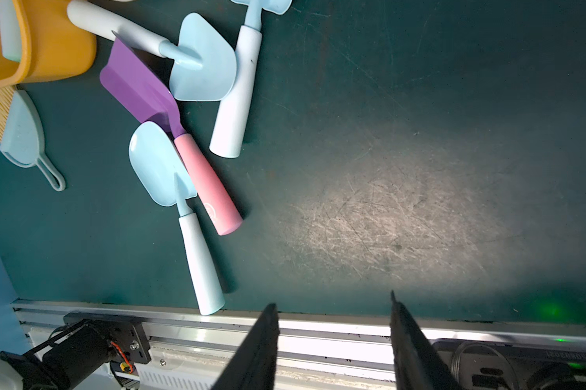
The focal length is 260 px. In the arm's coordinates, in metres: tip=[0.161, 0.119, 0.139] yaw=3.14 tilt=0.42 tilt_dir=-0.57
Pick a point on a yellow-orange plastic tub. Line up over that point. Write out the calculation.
Yellow-orange plastic tub: pixel (58, 47)
Spot straight below the gripper: (387, 203)
Error right in the image ~ -0.315 m
Error up in the image ~ 0.122 m
Image right, in the arm's axes = (cos(yaw), sin(yaw)) = (cos(3.14), sin(3.14)) = (-1.000, 0.002)
Image up, in the arm's axes = (-sin(yaw), cos(yaw)) = (-0.002, -1.000)
Move = error right * image right + error up * image up = -0.315 * (-1.000, 0.002) + 0.122 * (-0.002, -1.000) = (0.315, -0.123) m
Target = tip + move = (0.161, 0.119) + (0.315, -0.123) = (0.476, -0.004) m
Distance to move = sqrt(0.315**2 + (-0.123)**2) = 0.338 m
Already lined up (within 0.02 m)? 0.338 >= 0.02, so no
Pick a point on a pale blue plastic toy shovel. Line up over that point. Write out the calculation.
Pale blue plastic toy shovel: pixel (154, 158)
Spot straight below the gripper: (387, 203)
Error right in the image ~ -0.248 m
Error up in the image ~ 0.021 m
Image right, in the arm's axes = (cos(yaw), sin(yaw)) = (cos(3.14), sin(3.14)) = (-1.000, 0.002)
Image up, in the arm's axes = (-sin(yaw), cos(yaw)) = (-0.002, -1.000)
Move = error right * image right + error up * image up = -0.248 * (-1.000, 0.002) + 0.021 * (-0.002, -1.000) = (0.248, -0.021) m
Target = tip + move = (0.161, 0.119) + (0.248, -0.021) = (0.409, 0.098) m
Distance to move = sqrt(0.248**2 + (-0.021)**2) = 0.249 m
Already lined up (within 0.02 m)? 0.249 >= 0.02, so no
